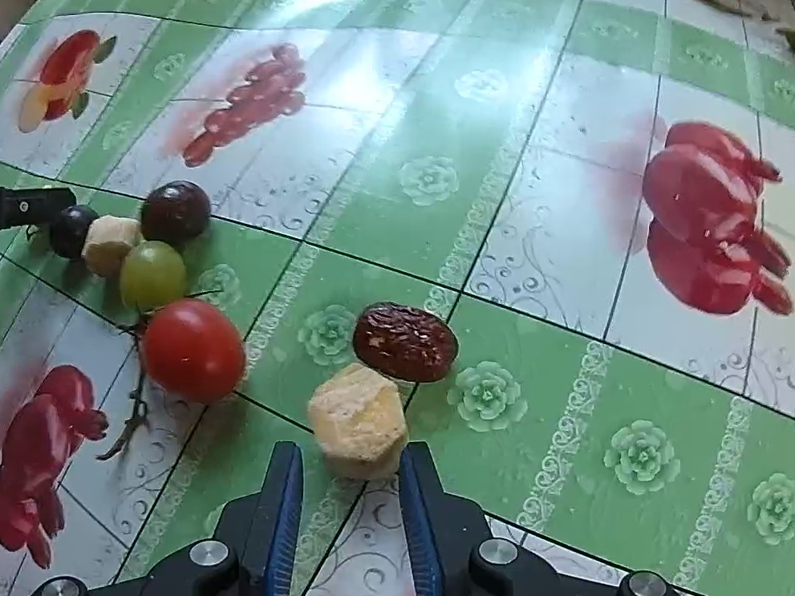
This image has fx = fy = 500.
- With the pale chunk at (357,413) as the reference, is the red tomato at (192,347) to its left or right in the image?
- left
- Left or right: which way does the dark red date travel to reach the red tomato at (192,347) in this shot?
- left
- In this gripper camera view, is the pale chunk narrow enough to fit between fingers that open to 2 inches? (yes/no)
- yes
